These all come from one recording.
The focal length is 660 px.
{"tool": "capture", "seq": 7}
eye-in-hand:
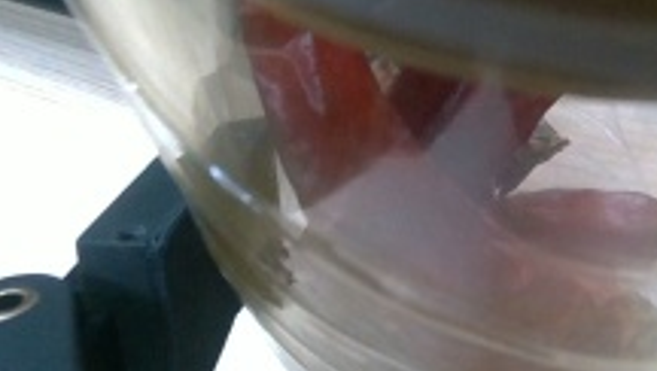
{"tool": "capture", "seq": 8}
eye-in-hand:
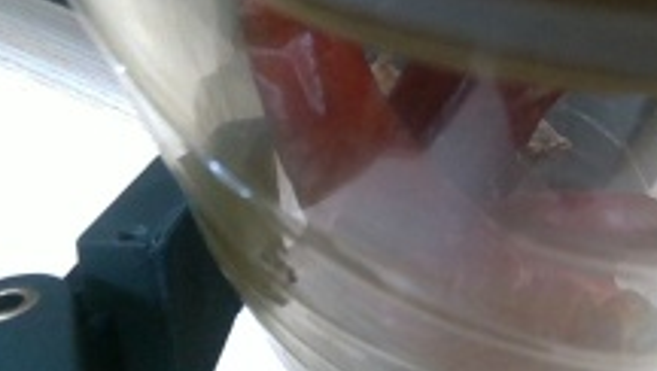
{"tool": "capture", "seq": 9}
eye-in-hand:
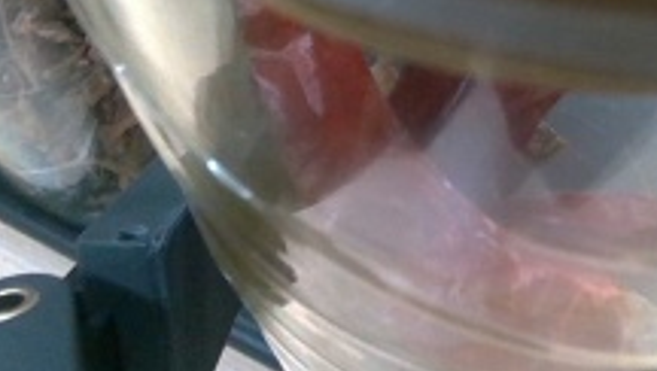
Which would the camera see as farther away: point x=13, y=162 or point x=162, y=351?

Point x=13, y=162 lies farther out.

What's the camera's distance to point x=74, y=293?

I'd say 7.2 centimeters.

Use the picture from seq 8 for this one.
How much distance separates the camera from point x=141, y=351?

It's 7.6 centimeters away.

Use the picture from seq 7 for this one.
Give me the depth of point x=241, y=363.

The camera is 16.3 centimeters from point x=241, y=363.

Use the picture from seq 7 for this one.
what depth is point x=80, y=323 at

Around 6.8 centimeters.

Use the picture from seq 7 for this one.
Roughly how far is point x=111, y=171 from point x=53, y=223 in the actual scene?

About 1.9 centimeters, straight-line.

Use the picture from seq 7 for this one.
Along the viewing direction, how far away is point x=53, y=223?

Approximately 18.6 centimeters.

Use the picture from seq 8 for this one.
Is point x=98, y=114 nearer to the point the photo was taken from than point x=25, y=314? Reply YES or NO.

NO

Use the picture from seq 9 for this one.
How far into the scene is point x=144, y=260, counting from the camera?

It's about 7.3 centimeters away.

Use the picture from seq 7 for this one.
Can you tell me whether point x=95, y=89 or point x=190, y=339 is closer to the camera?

point x=190, y=339

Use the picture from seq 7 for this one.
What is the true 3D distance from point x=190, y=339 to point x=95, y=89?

14.6 centimeters

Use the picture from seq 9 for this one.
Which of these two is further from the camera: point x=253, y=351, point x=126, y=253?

Point x=253, y=351 lies farther out.

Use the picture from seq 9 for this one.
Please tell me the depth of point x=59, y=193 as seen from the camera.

The camera is 19.7 centimeters from point x=59, y=193.

